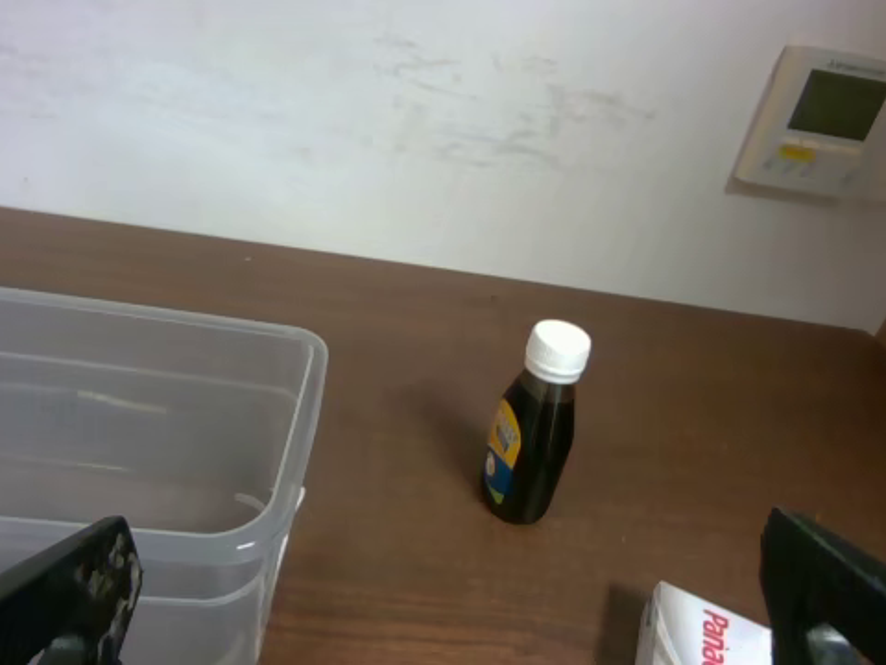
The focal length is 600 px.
Compared with the gripper, is the dark bottle farther left? -> no
gripper needs to avoid the white cap seen at column 562, row 342 — move left or right? -> left
If the gripper moves 380 millimeters forward, will its fingertips undershoot the container seen at column 48, row 412? -> no
Horizontal direction for moving the container seen at column 48, row 412 to the dark bottle? (left/right) -> right
Would the gripper fingertips undershoot the white cap seen at column 562, row 342 given a forward move of 460 millimeters? -> no
